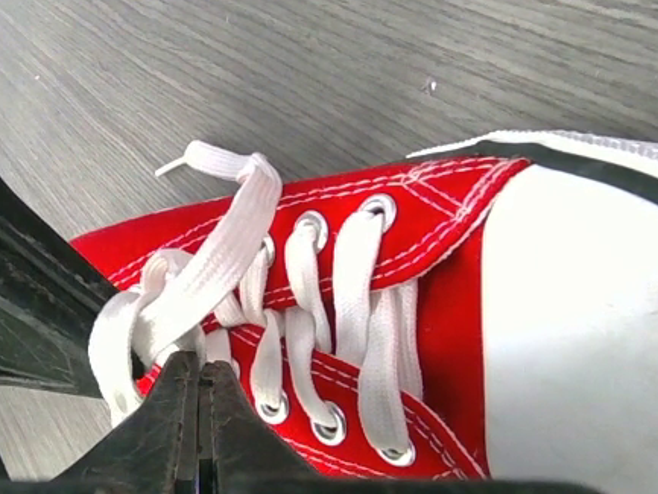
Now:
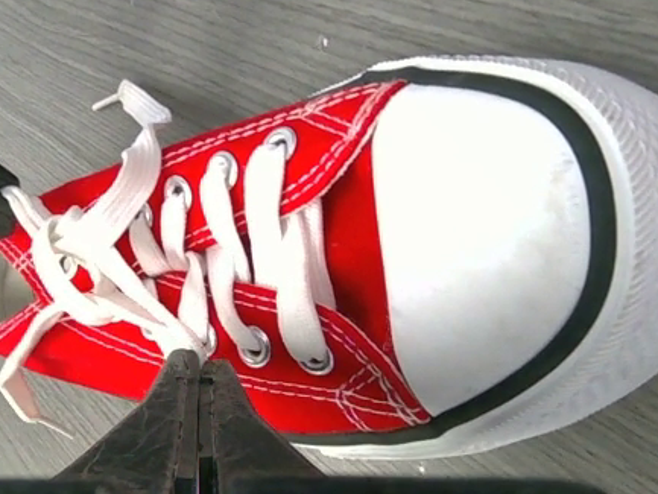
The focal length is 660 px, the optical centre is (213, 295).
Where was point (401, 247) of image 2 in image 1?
[507, 350]
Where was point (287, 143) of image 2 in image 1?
[386, 213]
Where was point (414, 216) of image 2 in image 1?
[525, 319]
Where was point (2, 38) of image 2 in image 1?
[93, 42]
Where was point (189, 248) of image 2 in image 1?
[267, 305]
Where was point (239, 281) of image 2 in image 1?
[319, 351]
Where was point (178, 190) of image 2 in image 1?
[261, 244]
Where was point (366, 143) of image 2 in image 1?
[477, 228]
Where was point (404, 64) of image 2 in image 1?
[528, 138]
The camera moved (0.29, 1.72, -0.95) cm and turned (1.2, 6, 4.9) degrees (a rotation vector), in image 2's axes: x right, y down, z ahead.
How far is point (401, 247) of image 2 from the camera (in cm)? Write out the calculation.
Match in image 1: (507, 350)
Lens distortion: small
With the camera's turn undone = (507, 350) rotated by (-1.2, -6, -4.9) degrees = (432, 340)
Disparity in y = 340 - 247 = 93 px
Pixels from centre = 340 - 295 = 45 px
Depth = (focal length · move down - pixels from centre · move ahead) / disparity = (660 · 1.72 - 45 · (-0.95)) / 93 = (1135.2 - (-42.75)) / 93 = 1177.95 / 93 = 12.7 cm
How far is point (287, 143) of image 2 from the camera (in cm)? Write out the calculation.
Match in image 1: (386, 213)
Lens distortion: small
With the camera's turn undone = (386, 213) rotated by (-1.2, -6, -4.9) degrees = (307, 217)
Disparity in y = 217 - 143 = 74 px
Pixels from centre = 217 - 295 = -78 px
Depth = (focal length · move down - pixels from centre · move ahead) / disparity = (660 · 1.72 - (-78) · (-0.95)) / 74 = (1135.2 - 74.1) / 74 = 1061.1 / 74 = 14.3 cm
